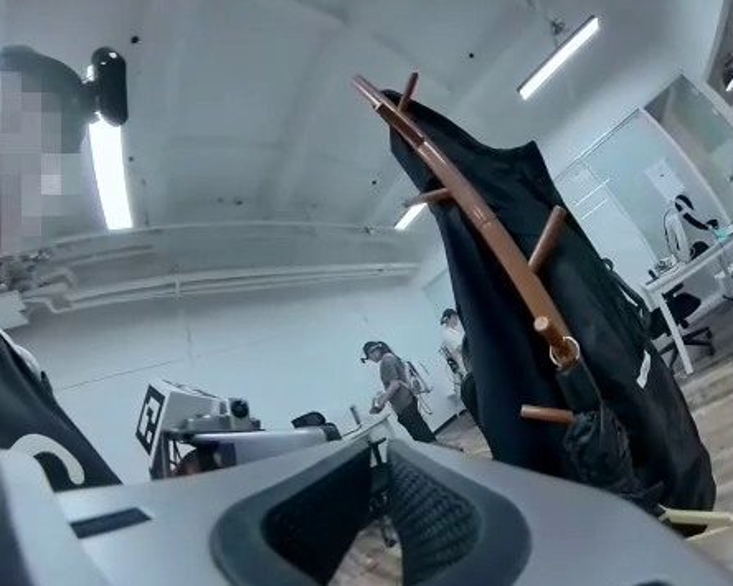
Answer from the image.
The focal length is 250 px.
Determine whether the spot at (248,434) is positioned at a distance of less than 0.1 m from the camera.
no
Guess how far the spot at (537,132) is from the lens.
2.92 m
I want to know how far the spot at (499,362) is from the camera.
0.38 m
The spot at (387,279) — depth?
4.45 m
